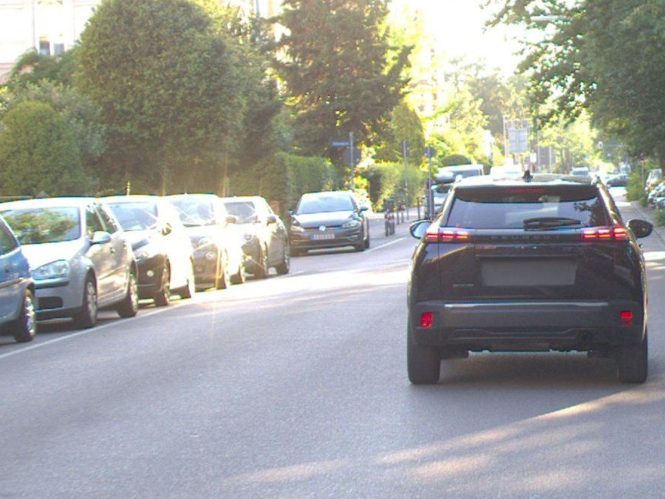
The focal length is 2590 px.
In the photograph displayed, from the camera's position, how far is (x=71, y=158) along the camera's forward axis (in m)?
58.0

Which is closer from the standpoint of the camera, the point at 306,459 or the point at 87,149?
the point at 306,459

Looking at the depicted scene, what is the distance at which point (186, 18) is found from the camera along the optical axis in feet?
207

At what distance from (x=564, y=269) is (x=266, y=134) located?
57.7 meters

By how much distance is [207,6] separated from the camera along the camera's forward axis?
63762 millimetres

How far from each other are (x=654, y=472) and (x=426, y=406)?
4248 mm

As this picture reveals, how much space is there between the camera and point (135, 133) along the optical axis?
63331mm

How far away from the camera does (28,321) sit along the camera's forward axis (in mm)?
25842

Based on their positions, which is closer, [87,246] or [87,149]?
[87,246]

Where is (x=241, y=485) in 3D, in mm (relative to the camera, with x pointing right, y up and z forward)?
(-463, -1204, 13309)

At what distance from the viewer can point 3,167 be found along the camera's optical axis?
6162cm

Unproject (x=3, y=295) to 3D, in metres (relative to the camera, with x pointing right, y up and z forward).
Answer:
(-3.09, -0.43, 24.47)

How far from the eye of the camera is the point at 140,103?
6306cm

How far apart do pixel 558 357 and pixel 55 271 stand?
9507 mm

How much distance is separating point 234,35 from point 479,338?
45741mm

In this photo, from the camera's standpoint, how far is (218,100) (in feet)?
207

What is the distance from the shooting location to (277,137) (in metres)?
75.9

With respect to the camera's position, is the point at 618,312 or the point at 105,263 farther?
the point at 105,263

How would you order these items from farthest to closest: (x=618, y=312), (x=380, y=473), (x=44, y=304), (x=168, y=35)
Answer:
(x=168, y=35) → (x=44, y=304) → (x=618, y=312) → (x=380, y=473)

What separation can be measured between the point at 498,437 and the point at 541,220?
2.88 m

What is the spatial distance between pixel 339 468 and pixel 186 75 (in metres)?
49.2

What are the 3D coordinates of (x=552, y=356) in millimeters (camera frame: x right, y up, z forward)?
(1563, -757, 18389)

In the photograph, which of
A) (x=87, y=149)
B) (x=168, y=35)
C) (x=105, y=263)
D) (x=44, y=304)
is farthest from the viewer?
(x=168, y=35)
